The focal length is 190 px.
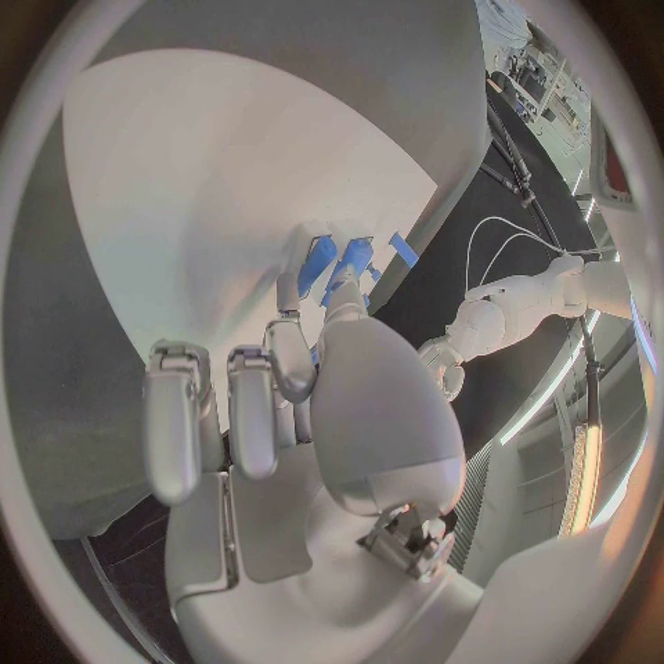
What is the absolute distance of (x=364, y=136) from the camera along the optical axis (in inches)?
3.63

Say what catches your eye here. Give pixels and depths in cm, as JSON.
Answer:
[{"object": "white plate", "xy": [209, 208], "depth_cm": 6.4}]

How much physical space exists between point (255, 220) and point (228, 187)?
0.023 meters

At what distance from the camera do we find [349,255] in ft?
0.451

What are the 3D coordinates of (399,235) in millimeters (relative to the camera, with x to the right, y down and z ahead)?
(99, -103, 227)

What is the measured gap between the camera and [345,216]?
5.50 inches

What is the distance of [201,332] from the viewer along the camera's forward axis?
4.26 inches

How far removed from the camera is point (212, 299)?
0.099m

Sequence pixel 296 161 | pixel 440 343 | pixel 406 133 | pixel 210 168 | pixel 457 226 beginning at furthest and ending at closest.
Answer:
1. pixel 457 226
2. pixel 440 343
3. pixel 406 133
4. pixel 296 161
5. pixel 210 168

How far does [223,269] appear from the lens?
0.300ft

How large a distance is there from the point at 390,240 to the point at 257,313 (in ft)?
0.626

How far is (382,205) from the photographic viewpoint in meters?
0.168

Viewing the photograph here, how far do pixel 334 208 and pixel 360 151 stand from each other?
3.7 centimetres

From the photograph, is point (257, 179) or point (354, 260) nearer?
point (257, 179)

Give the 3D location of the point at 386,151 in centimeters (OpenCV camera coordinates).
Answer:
(4.8, -11.2, 11.5)

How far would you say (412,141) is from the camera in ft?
0.412

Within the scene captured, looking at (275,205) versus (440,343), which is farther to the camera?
(440,343)

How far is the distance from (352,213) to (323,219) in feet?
0.113
